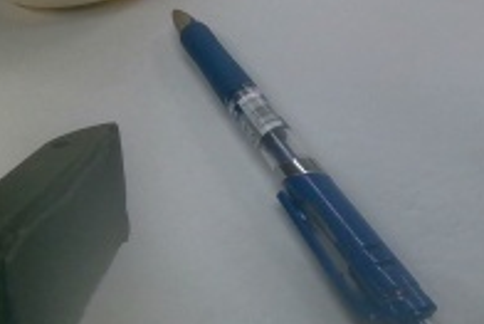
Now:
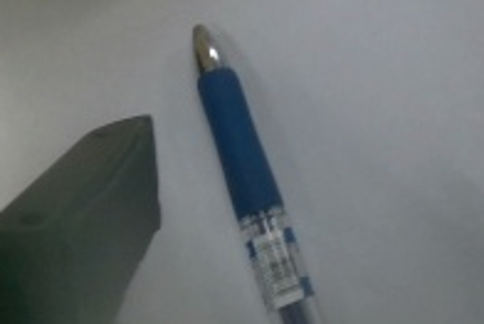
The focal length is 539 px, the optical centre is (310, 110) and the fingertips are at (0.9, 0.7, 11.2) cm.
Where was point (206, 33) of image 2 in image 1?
[183, 13]
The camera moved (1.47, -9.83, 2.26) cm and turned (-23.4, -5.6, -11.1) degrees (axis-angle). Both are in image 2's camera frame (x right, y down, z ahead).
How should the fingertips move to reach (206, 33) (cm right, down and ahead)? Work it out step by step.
Same point in image 1: (183, 13)
Lens distortion: small
With the camera's turn undone = (183, 13) rotated by (23.4, 5.6, 11.1) degrees = (268, -266)
Parallax in y = -266 - 33 = -299 px
Pixels from centre = -266 - 110 = -376 px
Depth = (focal length * move down - pixels from centre * move ahead) / parallax = (539 * (-9.83) - (-376) * 2.26) / (-299) = (-5298.37 - (-849.76)) / (-299) = -4448.61 / (-299) = 14.9 cm
Right of the camera = (x - centre x) * depth / focal length = (206 - 310) * 14.9 / 539 = -2.9 cm
Down from the camera = (y - centre y) * depth / focal length = (33 - 110) * 14.9 / 539 = -2.1 cm
From the fingertips = (right, down, depth) - fingertips = (-2.9, -2.1, 14.9) - (0.9, 0.7, 11.2) = (-3.8, -2.8, 3.7) cm
Is that point where the fingertips would close? no
